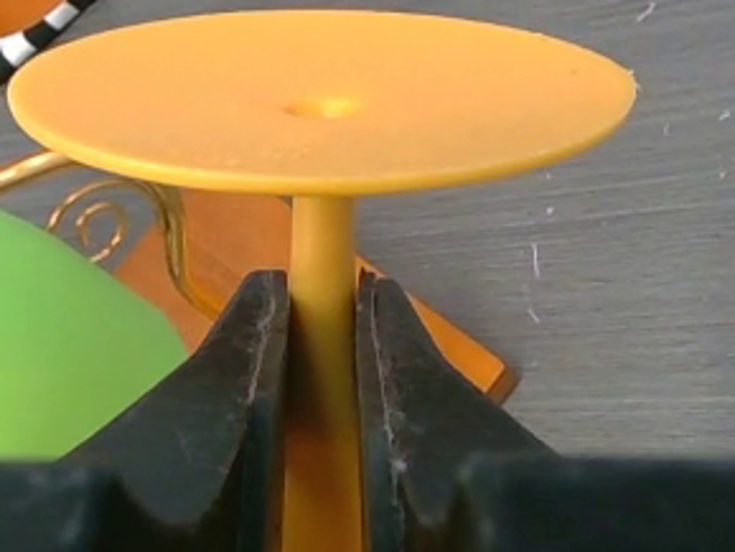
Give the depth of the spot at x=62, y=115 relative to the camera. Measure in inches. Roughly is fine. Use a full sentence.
The spot at x=62, y=115 has a depth from the camera of 4 inches.

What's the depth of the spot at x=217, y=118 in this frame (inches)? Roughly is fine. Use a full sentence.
From the lens, the spot at x=217, y=118 is about 5 inches away.

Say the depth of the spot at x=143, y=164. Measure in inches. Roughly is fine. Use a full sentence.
The camera sees the spot at x=143, y=164 at a depth of 4 inches.

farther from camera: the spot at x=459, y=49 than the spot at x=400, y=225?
No

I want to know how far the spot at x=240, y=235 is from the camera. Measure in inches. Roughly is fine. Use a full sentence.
The spot at x=240, y=235 has a depth from the camera of 20 inches.

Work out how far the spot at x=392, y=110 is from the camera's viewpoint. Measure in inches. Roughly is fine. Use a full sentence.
From where the picture was taken, the spot at x=392, y=110 is about 5 inches away.

